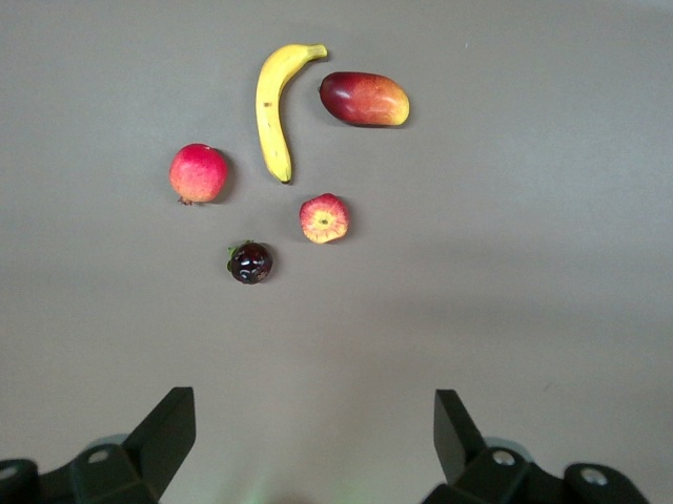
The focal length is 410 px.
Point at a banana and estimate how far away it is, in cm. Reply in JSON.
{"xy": [286, 62], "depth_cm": 54.3}
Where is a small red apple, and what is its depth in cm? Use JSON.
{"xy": [323, 214], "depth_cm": 54.4}
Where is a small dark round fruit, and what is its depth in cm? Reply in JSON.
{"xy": [250, 261], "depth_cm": 57.3}
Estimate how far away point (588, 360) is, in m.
0.630
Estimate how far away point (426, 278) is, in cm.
61.8
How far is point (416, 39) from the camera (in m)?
0.561
